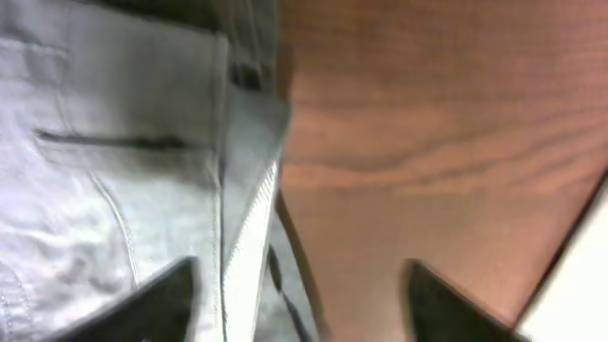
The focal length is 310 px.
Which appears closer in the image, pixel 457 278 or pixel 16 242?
pixel 16 242

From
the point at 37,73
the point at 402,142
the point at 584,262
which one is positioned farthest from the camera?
the point at 584,262

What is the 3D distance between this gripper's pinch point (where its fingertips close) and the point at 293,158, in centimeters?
8.1

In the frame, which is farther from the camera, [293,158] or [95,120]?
[293,158]

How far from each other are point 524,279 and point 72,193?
33.7cm

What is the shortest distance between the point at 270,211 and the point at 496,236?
7.06 inches

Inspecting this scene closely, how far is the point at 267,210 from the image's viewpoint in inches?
6.77

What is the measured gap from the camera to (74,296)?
0.525 feet

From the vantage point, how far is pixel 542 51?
0.596ft

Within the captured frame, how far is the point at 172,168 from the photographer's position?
0.499 feet

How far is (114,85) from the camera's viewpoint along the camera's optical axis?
0.431 ft

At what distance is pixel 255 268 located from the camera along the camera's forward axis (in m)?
0.184

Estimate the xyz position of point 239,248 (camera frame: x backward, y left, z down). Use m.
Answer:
(-0.177, 0.035, 0.045)

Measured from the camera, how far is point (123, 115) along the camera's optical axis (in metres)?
0.137

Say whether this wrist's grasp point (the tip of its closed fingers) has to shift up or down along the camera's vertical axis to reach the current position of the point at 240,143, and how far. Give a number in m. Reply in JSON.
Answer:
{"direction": "up", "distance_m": 0.048}

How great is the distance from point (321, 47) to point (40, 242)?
16.4 cm

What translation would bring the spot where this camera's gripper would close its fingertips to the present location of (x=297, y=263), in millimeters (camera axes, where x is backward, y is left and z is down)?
(-97, 2, 24)

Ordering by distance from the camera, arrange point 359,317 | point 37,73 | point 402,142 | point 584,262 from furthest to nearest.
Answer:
point 584,262
point 359,317
point 402,142
point 37,73

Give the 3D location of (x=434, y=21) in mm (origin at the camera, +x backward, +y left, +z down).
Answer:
(-157, -68, -76)

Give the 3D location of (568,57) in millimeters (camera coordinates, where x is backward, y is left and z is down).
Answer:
(-189, -165, -69)

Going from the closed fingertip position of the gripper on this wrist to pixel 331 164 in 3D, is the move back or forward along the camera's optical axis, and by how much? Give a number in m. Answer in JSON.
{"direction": "forward", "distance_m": 0.077}

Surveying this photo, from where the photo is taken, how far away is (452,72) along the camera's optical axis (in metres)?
0.171

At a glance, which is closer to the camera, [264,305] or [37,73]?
[37,73]

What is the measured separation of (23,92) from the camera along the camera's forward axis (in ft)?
0.405

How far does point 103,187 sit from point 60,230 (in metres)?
0.030

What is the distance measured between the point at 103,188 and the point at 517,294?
328 mm
